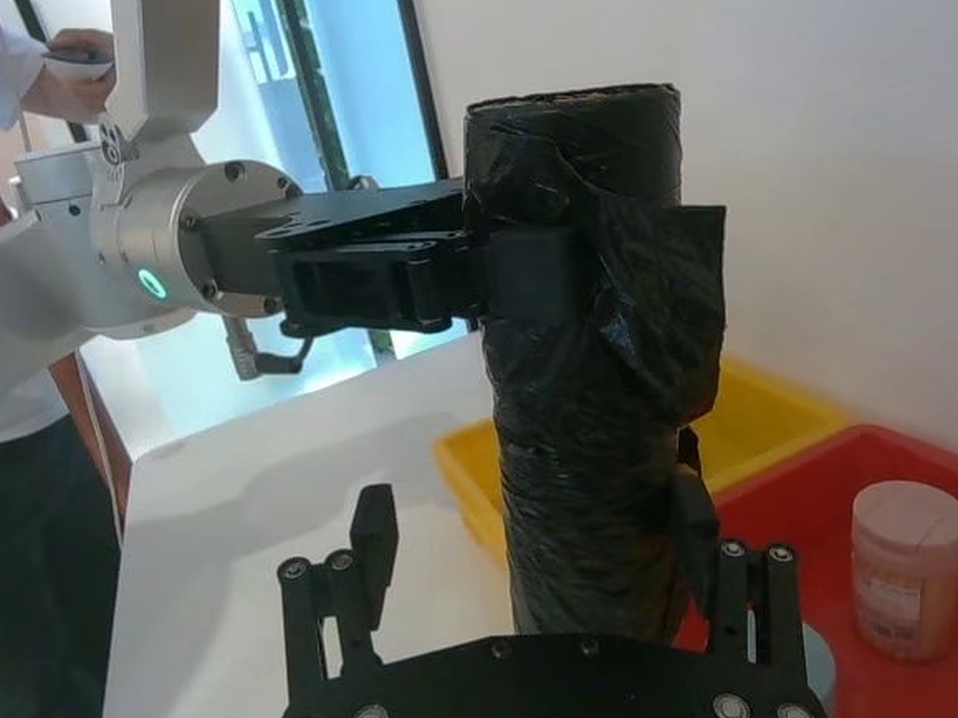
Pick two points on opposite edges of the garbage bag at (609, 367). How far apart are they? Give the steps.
Real size ≈ 5.2 cm
Edge pixels: (490, 380), (720, 356)
Size in pixels = sqrt((720 - 490)^2 + (380 - 356)^2) = 231 px
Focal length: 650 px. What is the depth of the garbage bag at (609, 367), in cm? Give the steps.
Distance from the camera = focal length * real size / size in pixels = 650 * 5.2 / 231 = 14.6 cm
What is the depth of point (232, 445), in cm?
68.8
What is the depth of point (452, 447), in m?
0.485
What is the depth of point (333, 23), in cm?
131.5
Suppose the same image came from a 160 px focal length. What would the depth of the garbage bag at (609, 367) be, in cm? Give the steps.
Distance from the camera = focal length * real size / size in pixels = 160 * 5.2 / 231 = 3.6 cm
